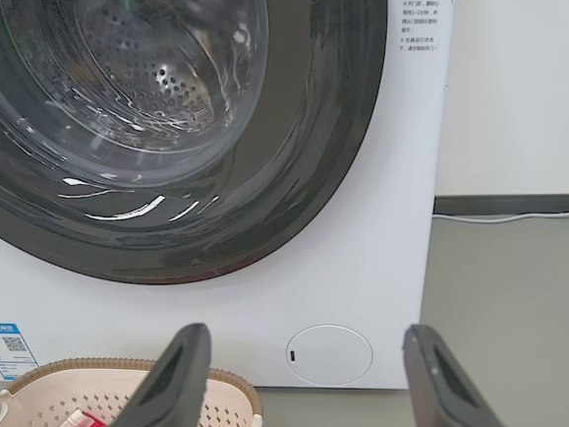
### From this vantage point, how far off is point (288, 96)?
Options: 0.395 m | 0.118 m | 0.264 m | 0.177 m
0.395 m

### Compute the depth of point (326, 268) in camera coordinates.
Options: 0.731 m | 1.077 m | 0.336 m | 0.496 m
0.496 m

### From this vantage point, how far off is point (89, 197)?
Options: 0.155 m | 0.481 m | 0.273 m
0.481 m

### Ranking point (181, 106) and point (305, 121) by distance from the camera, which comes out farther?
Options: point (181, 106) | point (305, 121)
point (181, 106)

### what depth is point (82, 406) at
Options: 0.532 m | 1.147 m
0.532 m

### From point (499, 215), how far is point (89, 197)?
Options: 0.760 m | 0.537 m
0.760 m

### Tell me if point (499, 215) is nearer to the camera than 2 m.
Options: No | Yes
Yes

